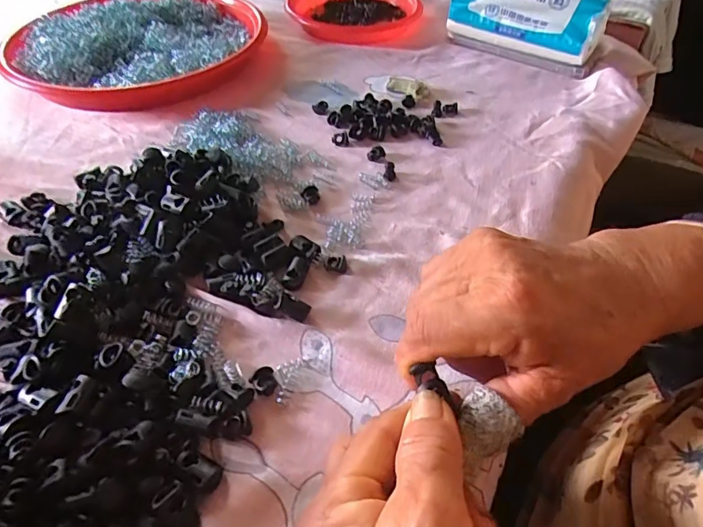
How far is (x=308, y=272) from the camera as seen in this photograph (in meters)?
0.316

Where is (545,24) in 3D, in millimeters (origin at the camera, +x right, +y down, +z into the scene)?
(213, -261, 504)

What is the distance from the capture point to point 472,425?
0.197m

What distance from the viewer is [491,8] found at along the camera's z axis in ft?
1.718

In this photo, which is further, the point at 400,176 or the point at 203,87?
the point at 203,87

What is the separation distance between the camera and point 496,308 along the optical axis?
0.623 feet

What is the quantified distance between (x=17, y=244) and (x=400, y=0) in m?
0.543

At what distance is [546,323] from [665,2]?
73.4 cm

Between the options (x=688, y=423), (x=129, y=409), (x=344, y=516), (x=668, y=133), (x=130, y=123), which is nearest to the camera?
(x=344, y=516)

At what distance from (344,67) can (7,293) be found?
14.29 inches

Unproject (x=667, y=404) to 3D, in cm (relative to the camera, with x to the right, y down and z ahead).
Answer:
(15.4, 6.8, 23.3)

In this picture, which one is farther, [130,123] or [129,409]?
[130,123]

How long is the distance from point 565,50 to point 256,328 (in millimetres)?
448

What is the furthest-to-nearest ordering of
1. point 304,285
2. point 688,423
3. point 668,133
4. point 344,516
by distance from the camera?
1. point 668,133
2. point 304,285
3. point 688,423
4. point 344,516

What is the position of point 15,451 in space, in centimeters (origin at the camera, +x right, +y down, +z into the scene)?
(-14.7, 8.2, 23.0)

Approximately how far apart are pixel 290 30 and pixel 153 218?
36.7 cm

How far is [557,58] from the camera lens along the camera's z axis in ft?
1.680

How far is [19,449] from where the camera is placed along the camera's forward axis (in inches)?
9.09

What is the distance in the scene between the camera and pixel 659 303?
215mm

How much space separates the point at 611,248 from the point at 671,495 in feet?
0.348

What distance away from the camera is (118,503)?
8.61 inches

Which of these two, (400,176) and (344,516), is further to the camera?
(400,176)

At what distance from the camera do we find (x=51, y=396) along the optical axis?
24.6 cm
